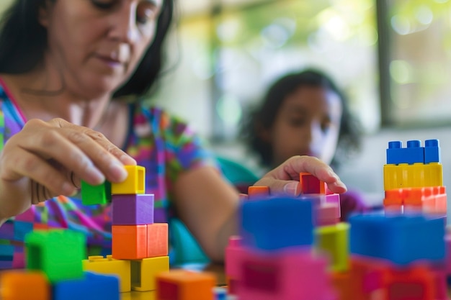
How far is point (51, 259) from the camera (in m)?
0.624
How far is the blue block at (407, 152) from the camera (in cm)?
79.9
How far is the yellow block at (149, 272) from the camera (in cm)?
75.2
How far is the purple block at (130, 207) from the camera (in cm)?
74.8
